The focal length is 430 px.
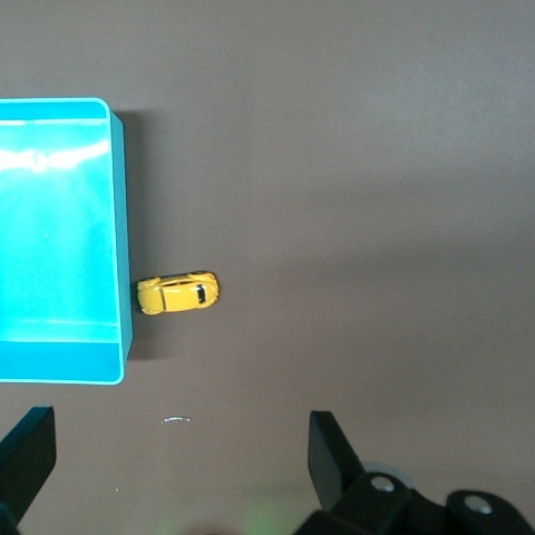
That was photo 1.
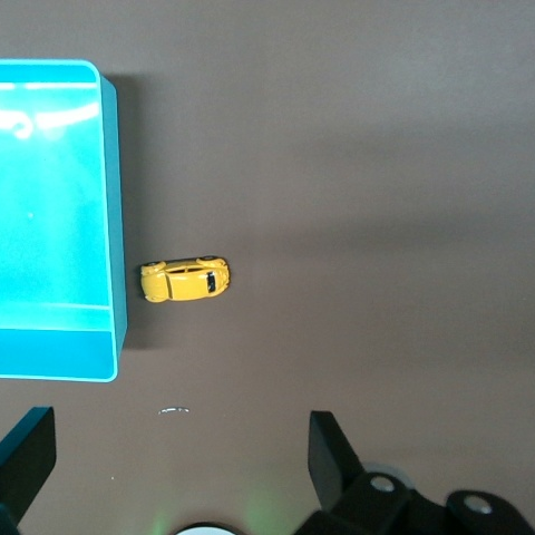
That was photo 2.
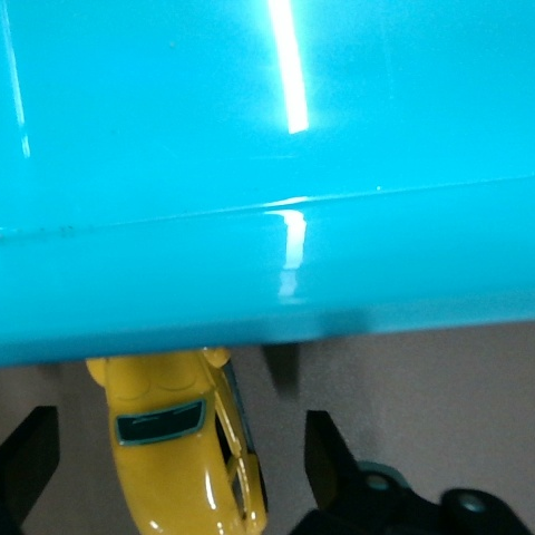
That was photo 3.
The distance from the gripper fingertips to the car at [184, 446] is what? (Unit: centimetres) 3
